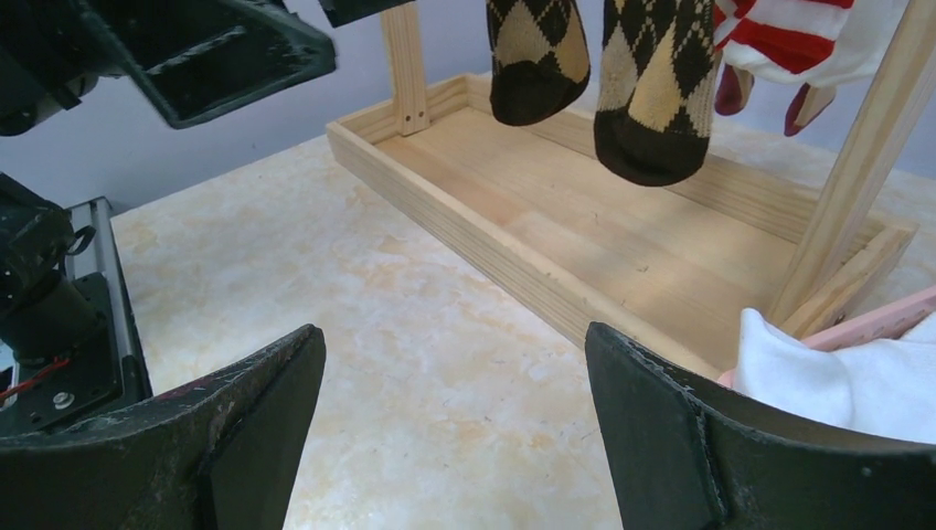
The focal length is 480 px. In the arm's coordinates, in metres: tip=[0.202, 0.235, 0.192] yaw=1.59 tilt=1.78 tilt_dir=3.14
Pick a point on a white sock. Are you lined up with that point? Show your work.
White sock: pixel (862, 389)
Going straight down, the gripper lands: below the picture
Gap right in the picture ≈ 0.189 m
Gap up in the picture ≈ 0.039 m
Picture right, in the arm's axes = (cos(yaw), sin(yaw)) = (cos(1.59), sin(1.59)) = (-0.019, 1.000)
Picture up, in the arm's axes = (-sin(yaw), cos(yaw)) = (-1.000, -0.019)
Move = gap right × picture right + gap up × picture up = 0.189 × (-0.019, 1.000) + 0.039 × (-1.000, -0.019) = (-0.043, 0.188) m
New position = tip + move = (0.202, 0.235) + (-0.043, 0.188) = (0.159, 0.423) m
Length of the move = √((-0.043)² + 0.188²) = 0.193 m
Lined up (within 0.02 m)? 0.193 ≥ 0.02, so no
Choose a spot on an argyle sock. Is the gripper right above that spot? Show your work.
Argyle sock: pixel (541, 69)
Going straight down, the gripper lands: below the picture
Gap right in the picture ≈ 0.051 m
Gap up in the picture ≈ 0.185 m
Picture right, in the arm's axes = (cos(yaw), sin(yaw)) = (cos(1.59), sin(1.59)) = (-0.019, 1.000)
Picture up, in the arm's axes = (-sin(yaw), cos(yaw)) = (-1.000, -0.019)
Move = gap right × picture right + gap up × picture up = 0.051 × (-0.019, 1.000) + 0.185 × (-1.000, -0.019) = (-0.186, 0.047) m
New position = tip + move = (0.202, 0.235) + (-0.186, 0.047) = (0.016, 0.282) m
Length of the move = √((-0.186)² + 0.047²) = 0.192 m
Lined up (within 0.02 m)? 0.192 ≥ 0.02, so no
